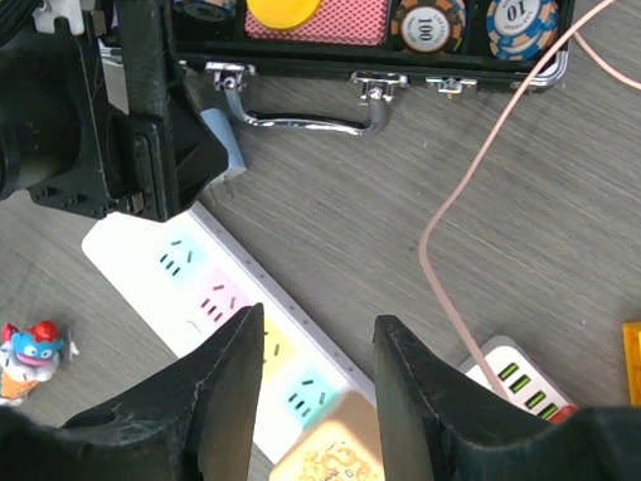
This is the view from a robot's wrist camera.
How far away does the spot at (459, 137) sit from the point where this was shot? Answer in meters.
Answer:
0.344
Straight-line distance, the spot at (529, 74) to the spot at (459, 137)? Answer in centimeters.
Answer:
6.1
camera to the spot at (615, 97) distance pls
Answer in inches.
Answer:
12.7
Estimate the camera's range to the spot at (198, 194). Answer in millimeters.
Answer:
298
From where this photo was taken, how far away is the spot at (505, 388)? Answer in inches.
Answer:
12.2
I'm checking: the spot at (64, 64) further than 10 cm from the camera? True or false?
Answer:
true
